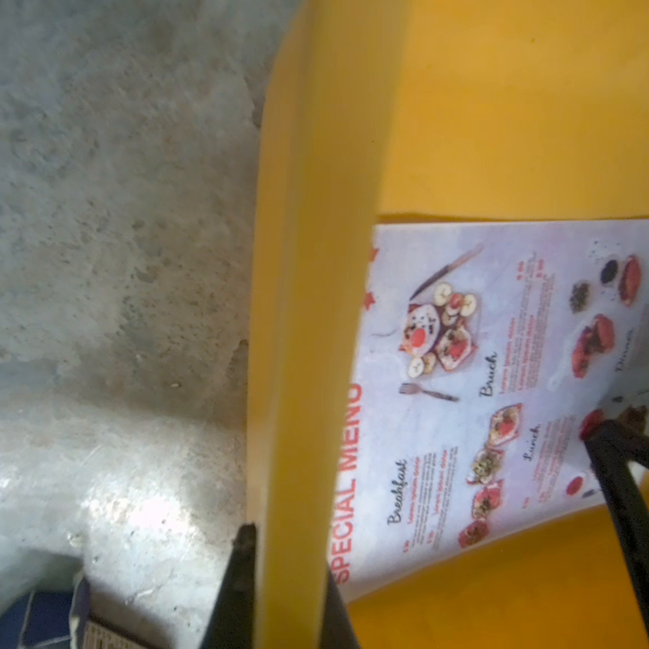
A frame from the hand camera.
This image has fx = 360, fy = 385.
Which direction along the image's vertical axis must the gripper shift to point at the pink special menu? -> Up
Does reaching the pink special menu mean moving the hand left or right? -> Right
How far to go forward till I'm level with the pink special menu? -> Around 7.0 cm
